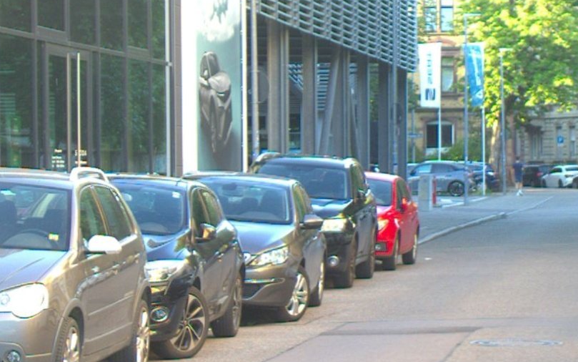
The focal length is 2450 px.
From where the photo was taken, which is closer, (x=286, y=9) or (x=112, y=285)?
(x=112, y=285)

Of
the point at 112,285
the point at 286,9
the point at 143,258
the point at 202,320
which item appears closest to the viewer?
the point at 112,285

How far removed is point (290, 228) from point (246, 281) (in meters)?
3.14

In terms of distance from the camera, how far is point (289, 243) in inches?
982

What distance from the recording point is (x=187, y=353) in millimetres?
20056

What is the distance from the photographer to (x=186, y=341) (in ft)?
66.1

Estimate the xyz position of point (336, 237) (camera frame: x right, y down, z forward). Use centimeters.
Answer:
(51, 60, 2672)

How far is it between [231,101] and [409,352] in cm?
2050

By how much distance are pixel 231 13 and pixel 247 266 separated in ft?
62.8

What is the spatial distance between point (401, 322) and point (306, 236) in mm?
1331

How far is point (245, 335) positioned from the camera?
22698 millimetres

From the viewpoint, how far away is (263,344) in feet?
71.0

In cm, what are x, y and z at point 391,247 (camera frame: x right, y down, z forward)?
(142, 91, 3430)

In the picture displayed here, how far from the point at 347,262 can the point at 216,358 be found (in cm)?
1079

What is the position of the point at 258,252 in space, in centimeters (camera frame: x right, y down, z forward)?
(-30, 71, 2444)

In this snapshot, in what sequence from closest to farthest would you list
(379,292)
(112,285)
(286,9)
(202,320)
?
(112,285), (202,320), (379,292), (286,9)

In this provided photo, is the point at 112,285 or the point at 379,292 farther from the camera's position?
the point at 379,292

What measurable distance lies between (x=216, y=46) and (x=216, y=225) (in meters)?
18.4

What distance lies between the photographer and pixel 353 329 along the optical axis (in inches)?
943

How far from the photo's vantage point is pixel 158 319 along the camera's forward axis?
18.2 m

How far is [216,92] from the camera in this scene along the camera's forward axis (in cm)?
3888

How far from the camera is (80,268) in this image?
52.0 feet

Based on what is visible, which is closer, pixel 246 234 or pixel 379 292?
pixel 246 234
